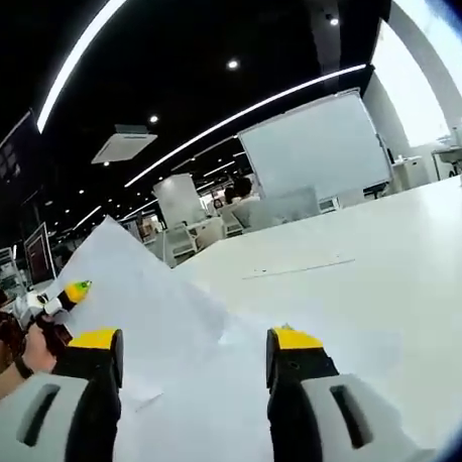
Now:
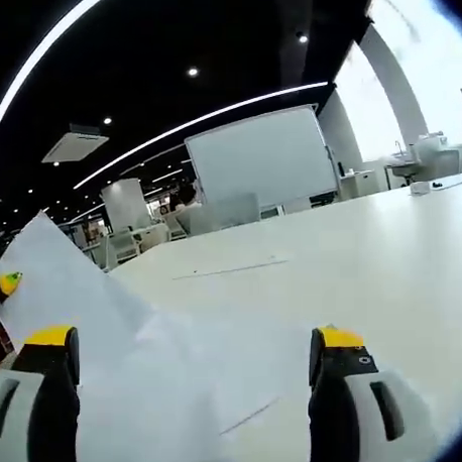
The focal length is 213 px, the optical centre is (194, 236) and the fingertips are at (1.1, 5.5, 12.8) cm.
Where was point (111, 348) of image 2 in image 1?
[188, 353]
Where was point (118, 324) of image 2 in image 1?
[196, 328]
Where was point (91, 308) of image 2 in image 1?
[165, 312]
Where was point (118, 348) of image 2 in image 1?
[195, 353]
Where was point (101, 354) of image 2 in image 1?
[175, 359]
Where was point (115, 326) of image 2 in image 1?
[193, 330]
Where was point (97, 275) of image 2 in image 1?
[170, 279]
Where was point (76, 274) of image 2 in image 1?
[148, 279]
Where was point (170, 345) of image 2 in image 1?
[249, 349]
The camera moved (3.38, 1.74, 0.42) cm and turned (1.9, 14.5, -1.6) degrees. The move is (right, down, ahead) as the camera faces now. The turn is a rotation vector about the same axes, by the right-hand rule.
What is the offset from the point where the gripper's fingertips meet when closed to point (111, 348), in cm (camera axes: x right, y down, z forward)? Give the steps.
Match in image 1: (188, 353)
Lens distortion: too large to triangulate
Depth by eye ≈ 26.1 cm
Right of the camera ≈ -12.1 cm
Down from the camera ≈ 16.4 cm
Offset = (right, down, depth) − fingertips = (-12.1, 16.4, 26.1) − (1.1, 5.5, 12.8) = (-13.2, 10.9, 13.3) cm
If I closed now, would that point be between the fingertips? no
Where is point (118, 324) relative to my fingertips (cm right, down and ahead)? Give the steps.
Match in image 1: (196, 328)
Lens distortion: too large to triangulate
Depth by eye ≈ 27.4 cm
Right of the camera ≈ -10.9 cm
Down from the camera ≈ 12.7 cm
Offset = (right, down, depth) − fingertips = (-10.9, 12.7, 27.4) − (1.1, 5.5, 12.8) = (-12.0, 7.2, 14.6) cm
If I closed now, would that point be between the fingertips? no
